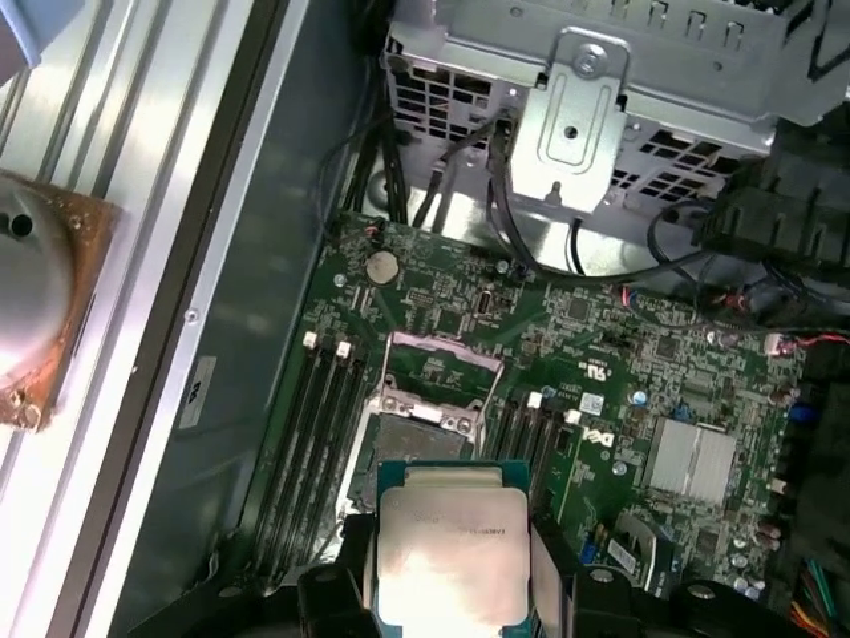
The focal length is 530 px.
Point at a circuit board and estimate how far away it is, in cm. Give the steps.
Location: (600, 395)
Opposite edges: (281, 388), (769, 489)
Span in pixels = sqrt((769 - 281)^2 + (489 - 388)^2) = 498 px
True span ≈ 30.1 cm
Distance = focal length * true span / span in pixels = 530 * 30.1 / 498 = 32.0 cm
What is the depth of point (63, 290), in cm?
33.0
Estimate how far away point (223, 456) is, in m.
0.266
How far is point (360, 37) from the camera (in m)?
0.282
